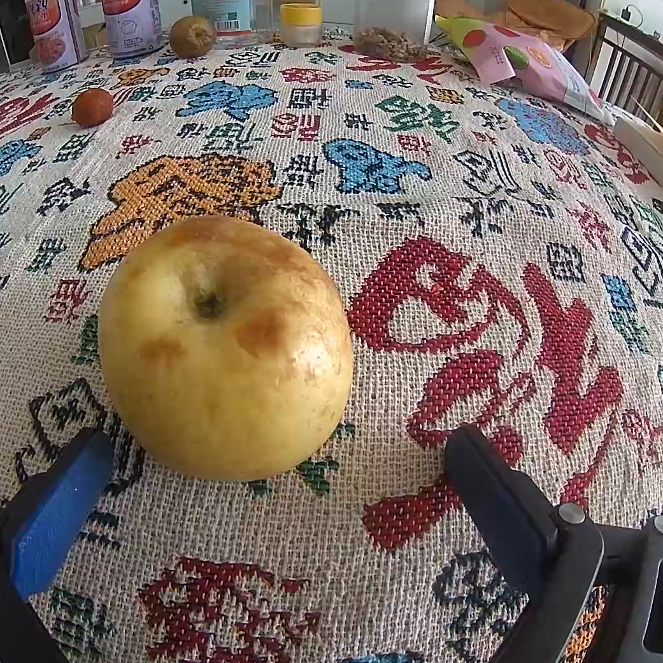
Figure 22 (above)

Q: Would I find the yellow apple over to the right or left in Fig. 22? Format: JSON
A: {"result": "left"}
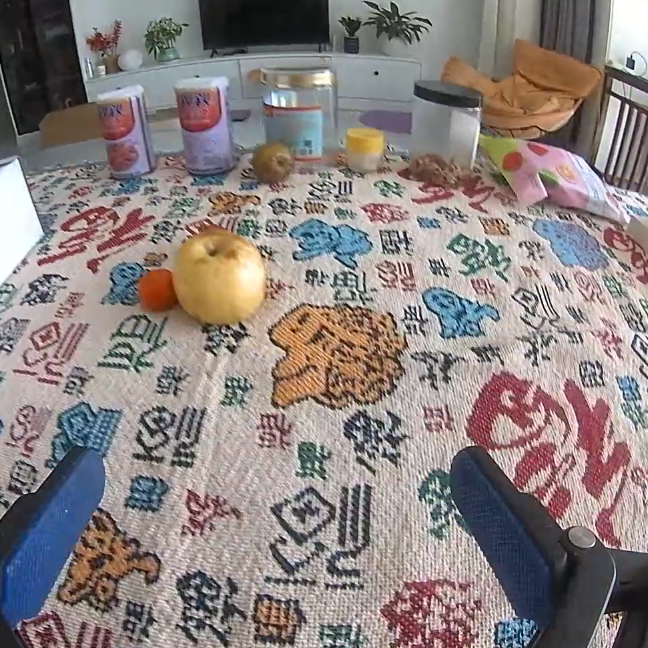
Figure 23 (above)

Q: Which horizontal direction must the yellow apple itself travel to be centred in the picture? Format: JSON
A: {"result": "right"}
